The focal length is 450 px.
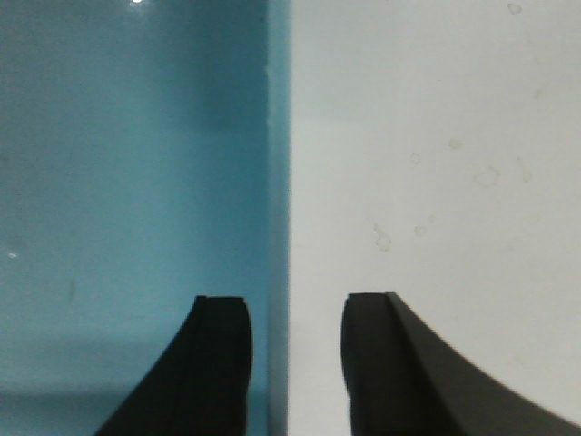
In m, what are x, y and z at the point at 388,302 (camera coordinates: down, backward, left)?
(0.023, -0.103, -0.022)

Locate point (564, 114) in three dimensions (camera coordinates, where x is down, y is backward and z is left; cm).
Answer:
(-3.5, -18.0, -10.9)

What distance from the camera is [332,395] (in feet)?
0.67

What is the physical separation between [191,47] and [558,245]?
169 millimetres

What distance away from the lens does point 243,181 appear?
0.580ft

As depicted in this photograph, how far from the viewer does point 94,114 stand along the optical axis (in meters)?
0.17

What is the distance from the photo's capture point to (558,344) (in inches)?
7.69

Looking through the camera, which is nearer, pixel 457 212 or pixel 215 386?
pixel 215 386

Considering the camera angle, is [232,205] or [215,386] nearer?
[215,386]

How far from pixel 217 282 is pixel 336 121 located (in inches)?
3.20

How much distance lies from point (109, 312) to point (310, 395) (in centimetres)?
9.6

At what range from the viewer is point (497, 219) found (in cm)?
18.6

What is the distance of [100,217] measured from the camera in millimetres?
180

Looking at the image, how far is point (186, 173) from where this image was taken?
0.580ft

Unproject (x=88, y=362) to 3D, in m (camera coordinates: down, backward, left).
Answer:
(0.067, -0.189, 0.084)

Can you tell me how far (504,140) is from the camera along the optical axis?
0.18 m

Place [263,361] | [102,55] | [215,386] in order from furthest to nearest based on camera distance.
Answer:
[263,361] → [102,55] → [215,386]

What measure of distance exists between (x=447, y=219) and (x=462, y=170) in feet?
0.07

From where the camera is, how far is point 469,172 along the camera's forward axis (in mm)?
183

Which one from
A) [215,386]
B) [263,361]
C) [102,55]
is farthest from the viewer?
[263,361]

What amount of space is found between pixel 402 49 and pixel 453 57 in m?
0.02

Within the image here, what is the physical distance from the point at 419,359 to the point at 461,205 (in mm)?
119
